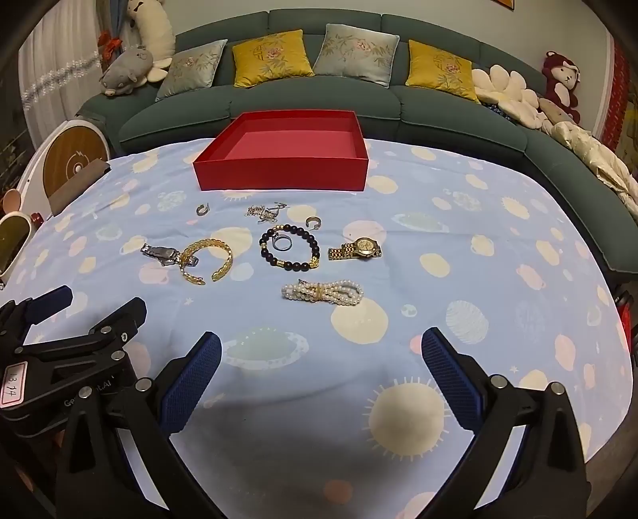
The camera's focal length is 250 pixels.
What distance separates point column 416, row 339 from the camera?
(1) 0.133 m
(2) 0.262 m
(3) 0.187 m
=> (3)
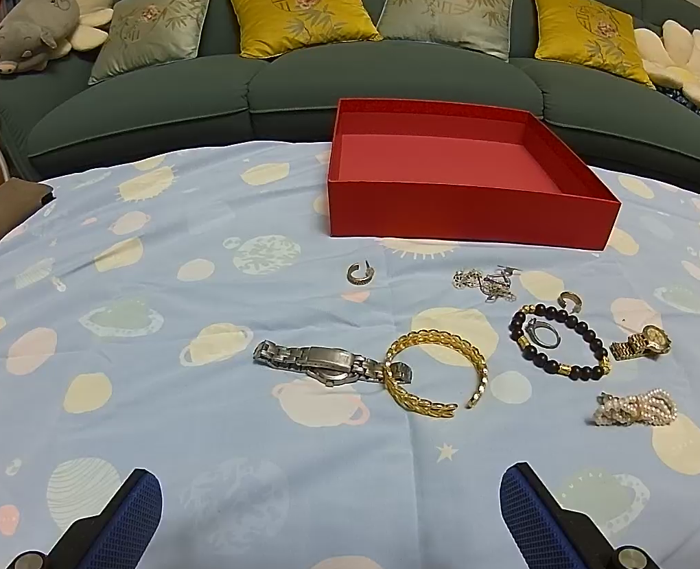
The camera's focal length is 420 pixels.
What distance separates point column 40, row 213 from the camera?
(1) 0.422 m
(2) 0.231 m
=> (1)
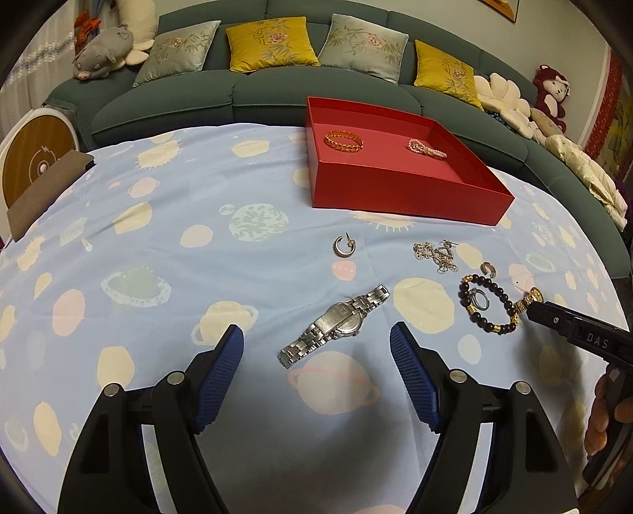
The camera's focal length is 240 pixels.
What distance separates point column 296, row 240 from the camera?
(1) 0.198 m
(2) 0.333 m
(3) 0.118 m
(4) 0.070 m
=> (1)
